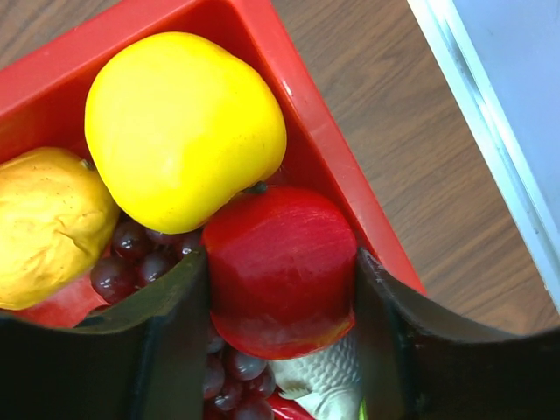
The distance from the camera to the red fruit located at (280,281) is 12.8 centimetres.
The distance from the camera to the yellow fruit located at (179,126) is 11.5 centimetres.
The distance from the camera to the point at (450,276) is 25.0 centimetres.
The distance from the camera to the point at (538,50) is 23.3 centimetres.
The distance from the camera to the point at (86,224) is 15.3 centimetres.
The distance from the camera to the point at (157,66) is 11.4 centimetres.
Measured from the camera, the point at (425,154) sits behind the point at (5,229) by 8.9 centimetres.
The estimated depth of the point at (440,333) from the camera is 6.8 centimetres.
